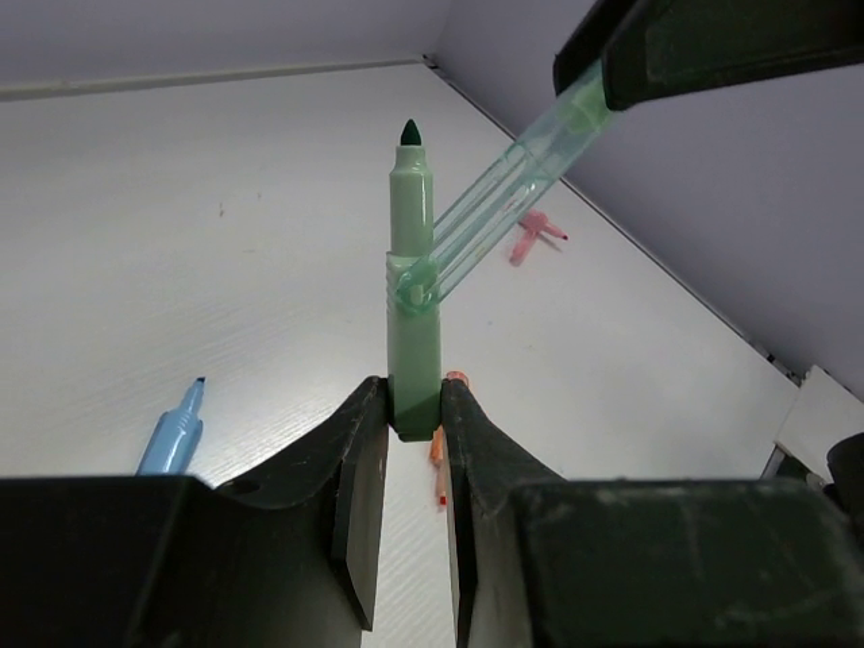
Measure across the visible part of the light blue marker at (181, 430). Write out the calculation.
Real size ≈ 2.7 cm
Edges: (159, 421), (200, 438)
Size in pixels = sqrt((200 - 159)^2 + (438 - 421)^2) = 44 px
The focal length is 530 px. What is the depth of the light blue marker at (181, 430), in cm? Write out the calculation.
Depth = focal length * real size / size in pixels = 530 * 2.7 / 44 = 32.5 cm
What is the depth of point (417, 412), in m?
0.131
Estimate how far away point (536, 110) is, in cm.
78.1
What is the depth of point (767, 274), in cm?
65.7
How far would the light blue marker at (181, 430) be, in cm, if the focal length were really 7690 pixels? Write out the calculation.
Depth = focal length * real size / size in pixels = 7690 * 2.7 / 44 = 471.9 cm
